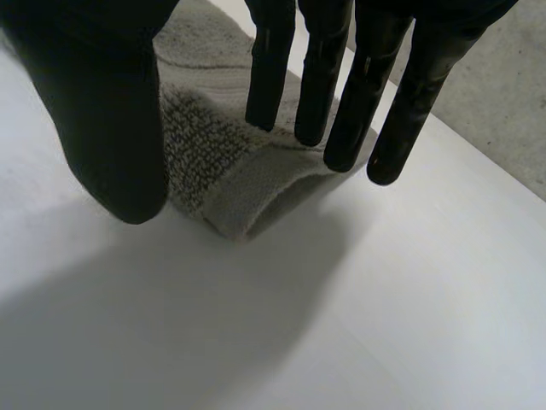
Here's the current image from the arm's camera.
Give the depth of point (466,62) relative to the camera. It's 51.5 centimeters away.
